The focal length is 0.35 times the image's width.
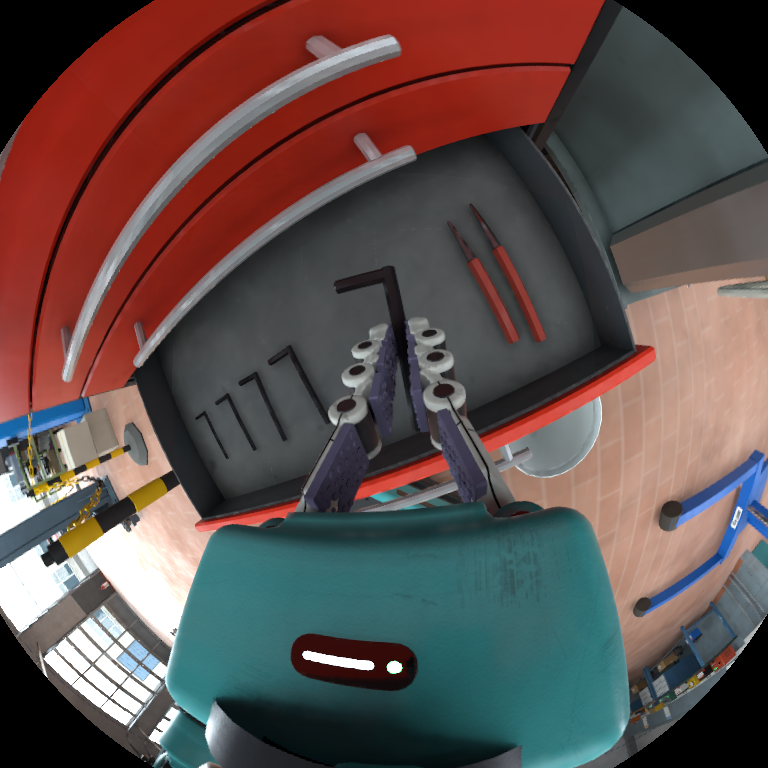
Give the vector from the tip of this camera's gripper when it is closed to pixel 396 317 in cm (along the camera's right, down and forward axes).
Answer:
(-0.2, -2.2, 1.0)

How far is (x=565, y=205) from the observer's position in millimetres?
175

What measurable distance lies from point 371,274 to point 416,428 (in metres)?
0.100

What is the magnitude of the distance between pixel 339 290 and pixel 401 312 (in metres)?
0.042

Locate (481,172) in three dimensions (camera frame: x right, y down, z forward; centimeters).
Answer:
(10.8, -23.5, 22.1)

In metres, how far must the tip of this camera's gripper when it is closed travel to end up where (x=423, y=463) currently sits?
0.113

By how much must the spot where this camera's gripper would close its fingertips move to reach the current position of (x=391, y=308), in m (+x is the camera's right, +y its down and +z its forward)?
(-0.005, -0.027, 0.010)

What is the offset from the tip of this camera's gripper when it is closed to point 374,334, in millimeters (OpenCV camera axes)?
(-15, -9, 0)

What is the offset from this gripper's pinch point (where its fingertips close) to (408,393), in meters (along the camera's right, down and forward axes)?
(0.005, 0.024, 0.018)

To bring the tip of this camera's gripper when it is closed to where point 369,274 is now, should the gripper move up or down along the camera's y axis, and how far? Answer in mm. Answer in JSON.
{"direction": "up", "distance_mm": 49}

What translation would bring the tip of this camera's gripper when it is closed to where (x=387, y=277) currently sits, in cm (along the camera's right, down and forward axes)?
(-0.8, -4.6, 0.7)

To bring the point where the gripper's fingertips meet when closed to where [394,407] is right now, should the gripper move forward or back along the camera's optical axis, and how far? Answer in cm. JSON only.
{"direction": "forward", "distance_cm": 13.8}

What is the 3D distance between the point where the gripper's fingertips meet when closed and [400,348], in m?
0.014

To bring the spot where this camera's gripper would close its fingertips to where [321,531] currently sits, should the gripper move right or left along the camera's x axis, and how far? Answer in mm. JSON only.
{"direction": "left", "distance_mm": 22}

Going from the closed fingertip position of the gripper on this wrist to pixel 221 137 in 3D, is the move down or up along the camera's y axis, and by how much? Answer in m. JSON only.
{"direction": "up", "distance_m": 0.074}

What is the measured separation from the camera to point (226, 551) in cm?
4.2

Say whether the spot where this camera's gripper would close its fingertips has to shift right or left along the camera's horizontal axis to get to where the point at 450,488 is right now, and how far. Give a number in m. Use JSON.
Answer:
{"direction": "right", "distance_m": 0.054}

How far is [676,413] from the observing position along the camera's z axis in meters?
0.656

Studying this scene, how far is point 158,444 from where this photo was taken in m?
1.122
